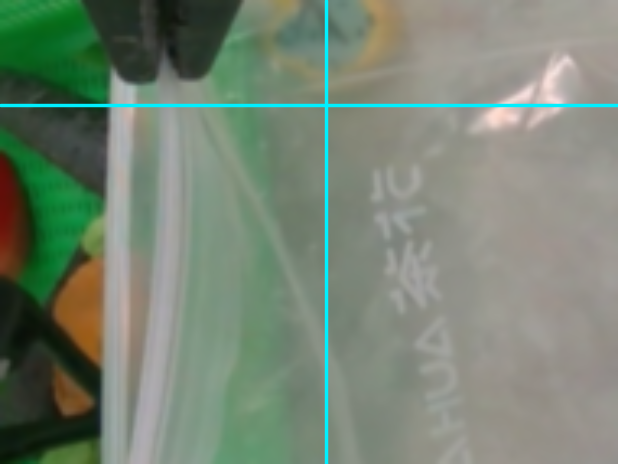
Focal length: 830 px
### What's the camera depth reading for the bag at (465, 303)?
310 mm.

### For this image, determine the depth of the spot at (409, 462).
328 mm.

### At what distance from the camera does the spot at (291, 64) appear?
325 mm.

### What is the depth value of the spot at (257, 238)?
348 mm.

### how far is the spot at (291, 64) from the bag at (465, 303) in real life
111 mm.

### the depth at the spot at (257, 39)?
330 mm.

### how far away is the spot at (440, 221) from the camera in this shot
312 mm.

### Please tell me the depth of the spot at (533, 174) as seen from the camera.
294 mm.

